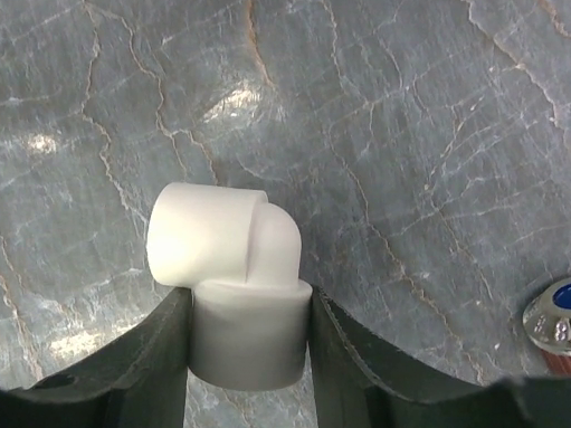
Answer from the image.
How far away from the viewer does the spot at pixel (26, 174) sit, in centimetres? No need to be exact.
About 16 cm
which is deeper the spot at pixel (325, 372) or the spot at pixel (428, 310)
The spot at pixel (428, 310)
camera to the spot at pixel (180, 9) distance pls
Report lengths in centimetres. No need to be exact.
About 16 cm
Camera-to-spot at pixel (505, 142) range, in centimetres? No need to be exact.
About 16 cm
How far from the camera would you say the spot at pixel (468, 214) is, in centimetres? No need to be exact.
About 17 cm
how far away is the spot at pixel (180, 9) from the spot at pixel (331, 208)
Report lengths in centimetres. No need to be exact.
About 9 cm
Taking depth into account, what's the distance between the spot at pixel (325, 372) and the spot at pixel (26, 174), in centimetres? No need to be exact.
About 13 cm
